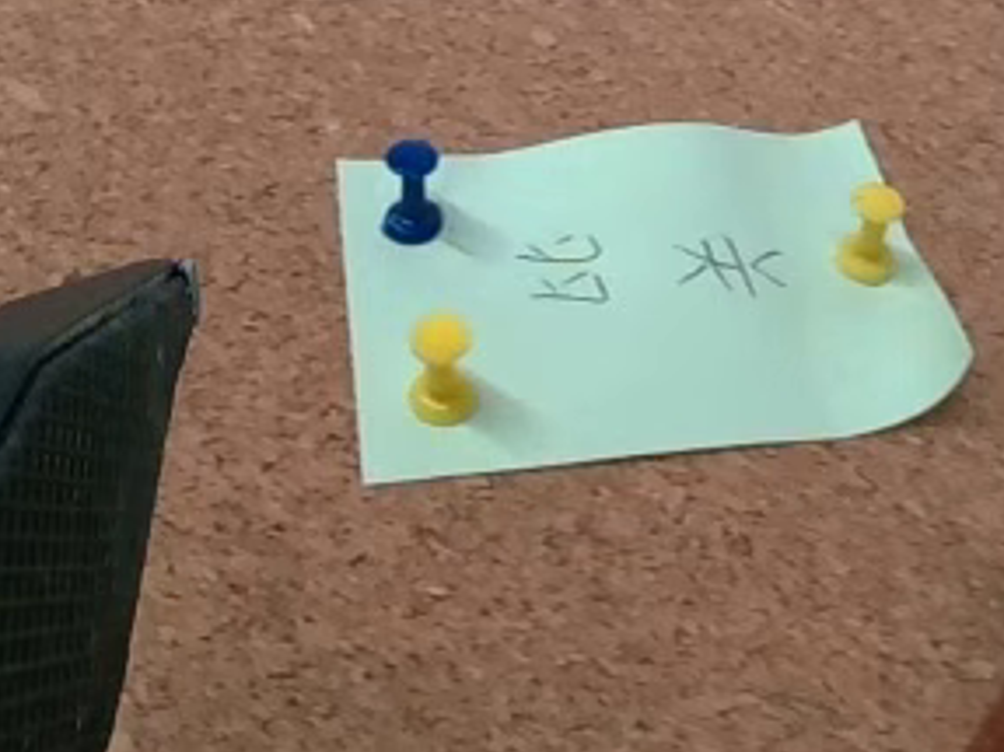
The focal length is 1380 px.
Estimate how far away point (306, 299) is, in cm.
17.0
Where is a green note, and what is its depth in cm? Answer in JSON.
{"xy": [655, 299], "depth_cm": 17.2}
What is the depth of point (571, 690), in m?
0.136
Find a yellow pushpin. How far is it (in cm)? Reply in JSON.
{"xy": [446, 400], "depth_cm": 15.8}
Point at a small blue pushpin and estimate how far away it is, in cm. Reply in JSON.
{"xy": [414, 218], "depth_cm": 17.7}
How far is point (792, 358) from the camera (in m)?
0.168
